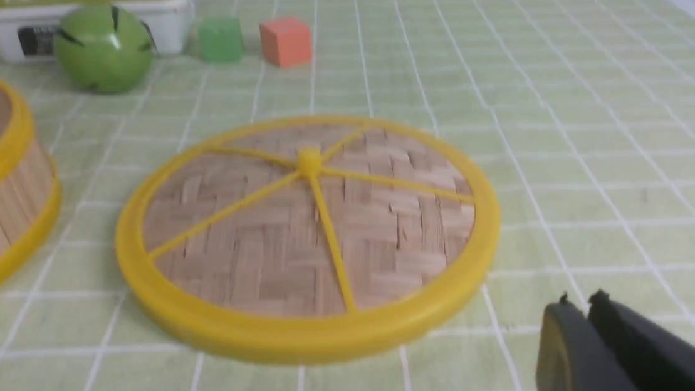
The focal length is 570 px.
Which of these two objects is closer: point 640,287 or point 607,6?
point 640,287

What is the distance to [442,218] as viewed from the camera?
1.035ft

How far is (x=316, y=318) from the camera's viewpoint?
0.265m

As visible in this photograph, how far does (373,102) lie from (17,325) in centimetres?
30.5

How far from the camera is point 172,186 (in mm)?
351

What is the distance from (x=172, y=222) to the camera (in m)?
0.321

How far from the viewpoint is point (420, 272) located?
0.935ft

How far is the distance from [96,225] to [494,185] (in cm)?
25.6

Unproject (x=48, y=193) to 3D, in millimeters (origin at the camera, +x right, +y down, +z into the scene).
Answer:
(-185, -1, 358)

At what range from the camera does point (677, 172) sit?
38.4 cm

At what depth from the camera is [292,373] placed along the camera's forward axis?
0.264 metres

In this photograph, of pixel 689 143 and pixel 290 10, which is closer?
pixel 689 143

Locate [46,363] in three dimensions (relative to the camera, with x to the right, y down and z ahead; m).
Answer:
(-0.144, 0.081, 0.275)

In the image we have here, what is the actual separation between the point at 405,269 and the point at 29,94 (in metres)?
0.400

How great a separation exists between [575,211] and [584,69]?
22.1 centimetres

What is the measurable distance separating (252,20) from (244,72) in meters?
0.145

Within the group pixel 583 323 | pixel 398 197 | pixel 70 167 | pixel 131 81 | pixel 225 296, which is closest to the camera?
pixel 583 323

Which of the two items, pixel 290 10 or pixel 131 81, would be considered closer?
pixel 131 81

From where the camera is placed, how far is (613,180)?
37.8 cm

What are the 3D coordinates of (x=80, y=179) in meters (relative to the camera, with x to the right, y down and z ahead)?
(-0.184, -0.011, 0.399)

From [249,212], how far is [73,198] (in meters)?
0.143

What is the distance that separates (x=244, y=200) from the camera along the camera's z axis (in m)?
0.322

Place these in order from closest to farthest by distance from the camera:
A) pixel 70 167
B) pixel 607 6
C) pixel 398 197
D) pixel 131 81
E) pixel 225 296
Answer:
pixel 225 296 < pixel 398 197 < pixel 70 167 < pixel 131 81 < pixel 607 6
